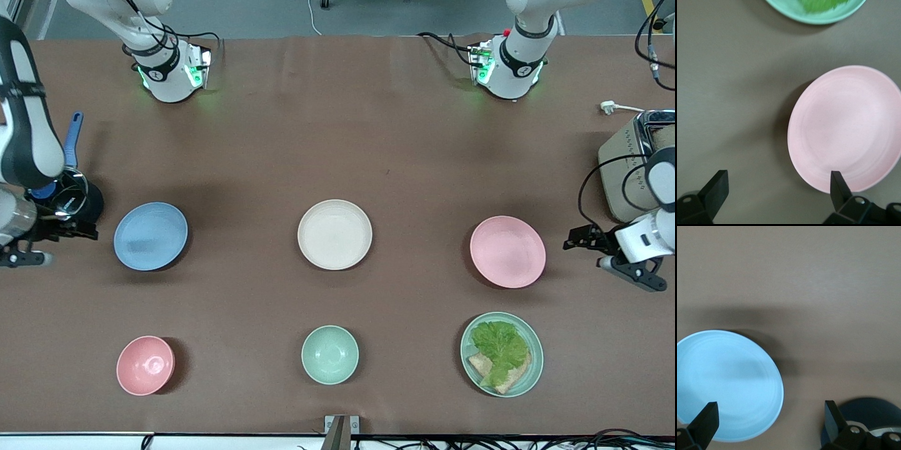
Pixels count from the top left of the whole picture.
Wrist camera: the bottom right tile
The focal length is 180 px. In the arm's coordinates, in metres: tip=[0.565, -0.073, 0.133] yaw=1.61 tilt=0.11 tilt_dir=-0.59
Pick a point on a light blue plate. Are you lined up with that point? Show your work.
Light blue plate: at (722, 384)
Spot straight below the gripper: (781, 357)
Error right in the picture ≈ -0.103 m
Error up in the picture ≈ -0.048 m
Picture right, in the arm's axes = (cos(yaw), sin(yaw)) = (cos(1.61), sin(1.61)) = (-0.039, 0.999)
Picture up, in the arm's axes = (-sin(yaw), cos(yaw)) = (-0.999, -0.039)
Move = error right × picture right + error up × picture up = -0.103 × (-0.039, 0.999) + (-0.048) × (-0.999, -0.039) = (0.052, -0.101) m
New position = tip + move = (0.565, -0.073) + (0.052, -0.101) = (0.617, -0.174) m
Length of the move = √(0.052² + (-0.101)²) = 0.114 m
Lined up (within 0.02 m)? 0.114 ≥ 0.02, so no
